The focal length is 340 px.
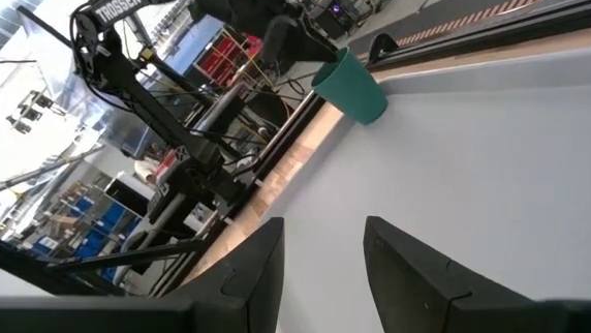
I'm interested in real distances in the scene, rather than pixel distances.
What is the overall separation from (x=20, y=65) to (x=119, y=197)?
2845 millimetres

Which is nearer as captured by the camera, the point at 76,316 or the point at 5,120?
the point at 76,316

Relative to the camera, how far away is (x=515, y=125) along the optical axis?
30.3 cm

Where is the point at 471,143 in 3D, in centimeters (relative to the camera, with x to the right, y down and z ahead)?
(17.4, -2.3, 32.9)

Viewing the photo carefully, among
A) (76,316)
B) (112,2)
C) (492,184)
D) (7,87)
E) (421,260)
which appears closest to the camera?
(76,316)

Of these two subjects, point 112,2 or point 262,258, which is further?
point 112,2

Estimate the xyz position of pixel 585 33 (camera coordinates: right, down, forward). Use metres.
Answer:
(0.268, -0.122, 0.310)

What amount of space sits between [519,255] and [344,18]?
16.649 ft

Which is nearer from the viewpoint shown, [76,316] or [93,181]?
[76,316]

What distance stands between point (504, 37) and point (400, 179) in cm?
20.0

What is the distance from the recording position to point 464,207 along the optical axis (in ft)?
0.933

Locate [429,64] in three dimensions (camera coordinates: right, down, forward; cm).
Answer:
(20.2, -15.3, 50.6)

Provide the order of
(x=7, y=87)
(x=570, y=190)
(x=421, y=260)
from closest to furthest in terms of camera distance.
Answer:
1. (x=421, y=260)
2. (x=570, y=190)
3. (x=7, y=87)

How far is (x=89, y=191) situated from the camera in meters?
4.412

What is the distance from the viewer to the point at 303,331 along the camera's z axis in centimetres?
32.7

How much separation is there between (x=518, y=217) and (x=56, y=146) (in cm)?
516.1

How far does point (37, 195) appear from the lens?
13.862ft

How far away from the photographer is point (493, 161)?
0.293 meters

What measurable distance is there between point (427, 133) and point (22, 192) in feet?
17.244

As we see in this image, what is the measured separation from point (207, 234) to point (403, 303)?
809 mm

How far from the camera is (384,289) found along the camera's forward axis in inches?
3.39

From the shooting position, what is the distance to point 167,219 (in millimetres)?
1333

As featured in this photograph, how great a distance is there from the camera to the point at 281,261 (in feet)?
0.308
